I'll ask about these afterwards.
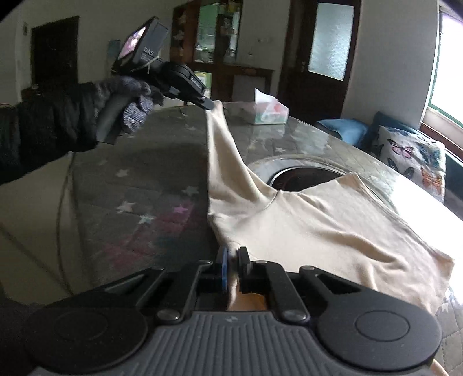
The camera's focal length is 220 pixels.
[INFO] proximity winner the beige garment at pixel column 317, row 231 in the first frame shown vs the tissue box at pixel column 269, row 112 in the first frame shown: beige garment
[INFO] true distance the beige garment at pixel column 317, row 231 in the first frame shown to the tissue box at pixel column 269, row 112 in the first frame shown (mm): 420
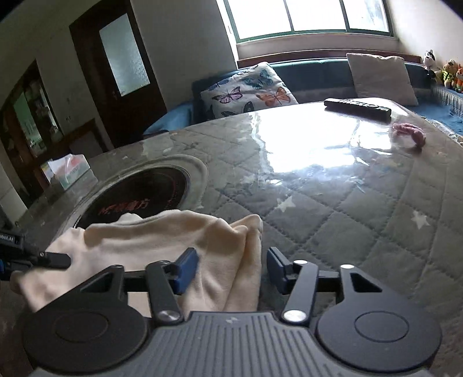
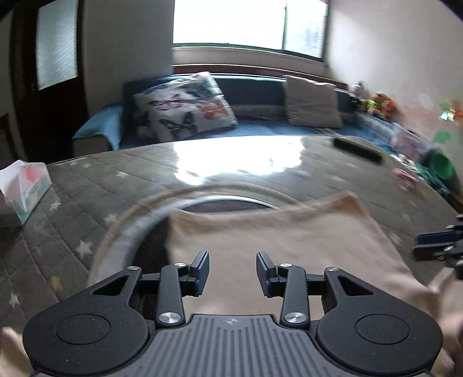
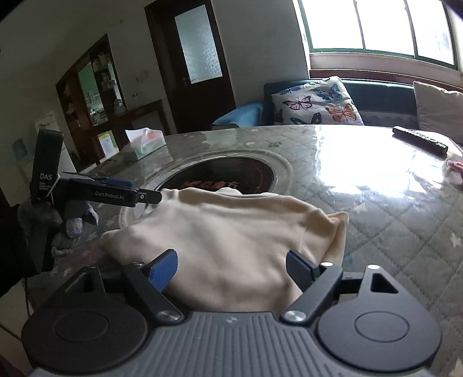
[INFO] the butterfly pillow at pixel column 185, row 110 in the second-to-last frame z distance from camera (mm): 1288
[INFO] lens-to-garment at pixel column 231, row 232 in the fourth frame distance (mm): 225
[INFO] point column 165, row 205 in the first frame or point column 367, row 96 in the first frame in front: point column 165, row 205 in the first frame
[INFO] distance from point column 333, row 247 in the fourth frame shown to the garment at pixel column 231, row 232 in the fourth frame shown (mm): 105
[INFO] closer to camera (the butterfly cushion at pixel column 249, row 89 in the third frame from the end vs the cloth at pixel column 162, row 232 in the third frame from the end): cloth
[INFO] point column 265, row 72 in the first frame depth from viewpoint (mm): 2191
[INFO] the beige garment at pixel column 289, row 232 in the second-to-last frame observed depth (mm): 267
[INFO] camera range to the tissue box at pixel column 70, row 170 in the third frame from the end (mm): 495
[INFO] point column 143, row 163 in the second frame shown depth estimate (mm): 442
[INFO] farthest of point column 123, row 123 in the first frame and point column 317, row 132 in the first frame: point column 317, row 132 in the first frame
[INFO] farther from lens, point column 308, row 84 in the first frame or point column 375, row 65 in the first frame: point column 308, row 84 in the first frame
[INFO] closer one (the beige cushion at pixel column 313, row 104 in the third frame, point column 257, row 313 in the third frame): point column 257, row 313 in the third frame
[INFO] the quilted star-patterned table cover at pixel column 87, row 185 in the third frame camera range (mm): 319
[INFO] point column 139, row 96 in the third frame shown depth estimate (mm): 1262
